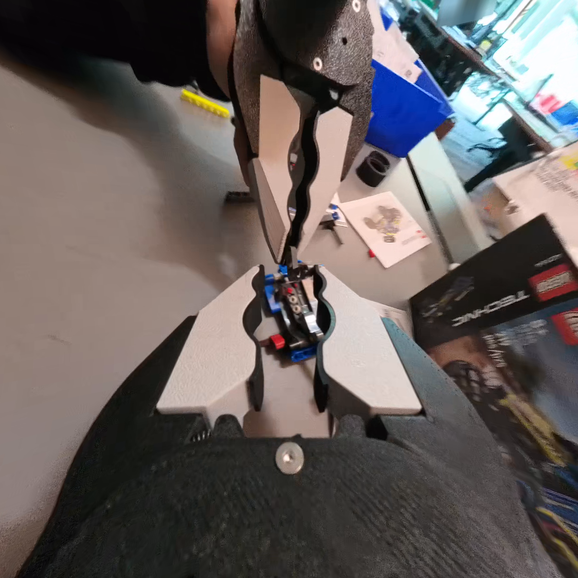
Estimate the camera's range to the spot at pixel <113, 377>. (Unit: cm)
Somewhere near 14.4 cm.
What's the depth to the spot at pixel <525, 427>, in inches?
I'd say 6.1 in.
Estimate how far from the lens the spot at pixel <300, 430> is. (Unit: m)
0.172 m, roughly.
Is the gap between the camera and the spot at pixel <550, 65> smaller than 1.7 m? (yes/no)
no
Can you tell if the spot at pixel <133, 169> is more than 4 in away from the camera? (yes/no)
yes
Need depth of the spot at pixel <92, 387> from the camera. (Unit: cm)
Estimated at 13.8 cm.
